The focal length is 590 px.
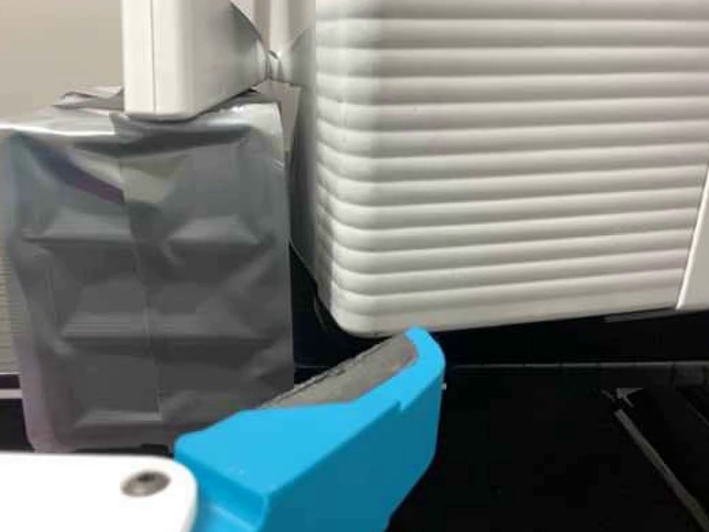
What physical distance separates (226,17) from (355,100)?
0.07 m

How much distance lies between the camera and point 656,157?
0.19 metres

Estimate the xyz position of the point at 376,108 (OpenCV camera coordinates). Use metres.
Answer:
(0.006, -0.047, 0.175)

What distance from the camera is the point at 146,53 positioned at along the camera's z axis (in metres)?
0.17

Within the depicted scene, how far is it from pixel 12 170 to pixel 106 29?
0.76 meters

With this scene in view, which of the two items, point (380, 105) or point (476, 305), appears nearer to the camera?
point (380, 105)

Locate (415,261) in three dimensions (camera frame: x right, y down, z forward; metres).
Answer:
(0.020, -0.001, 0.196)

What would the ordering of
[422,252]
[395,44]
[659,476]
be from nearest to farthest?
[395,44] < [422,252] < [659,476]

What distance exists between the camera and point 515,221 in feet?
0.64

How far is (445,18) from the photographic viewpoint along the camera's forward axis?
0.17 metres

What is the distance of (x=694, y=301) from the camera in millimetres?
217

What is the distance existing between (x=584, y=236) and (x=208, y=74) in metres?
0.13

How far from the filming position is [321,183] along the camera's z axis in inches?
8.13

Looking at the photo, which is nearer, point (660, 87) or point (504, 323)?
point (660, 87)

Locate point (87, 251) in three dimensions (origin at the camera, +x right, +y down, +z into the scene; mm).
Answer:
(-88, -5, 194)

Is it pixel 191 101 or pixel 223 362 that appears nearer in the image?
pixel 191 101

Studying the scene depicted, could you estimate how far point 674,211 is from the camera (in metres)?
0.20

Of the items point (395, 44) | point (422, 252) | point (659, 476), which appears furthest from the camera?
point (659, 476)

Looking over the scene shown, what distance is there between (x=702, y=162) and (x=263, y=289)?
149 mm

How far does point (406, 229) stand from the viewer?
191 millimetres

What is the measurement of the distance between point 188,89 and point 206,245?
0.165 feet

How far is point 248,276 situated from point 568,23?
0.408 ft

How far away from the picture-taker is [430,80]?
0.17m
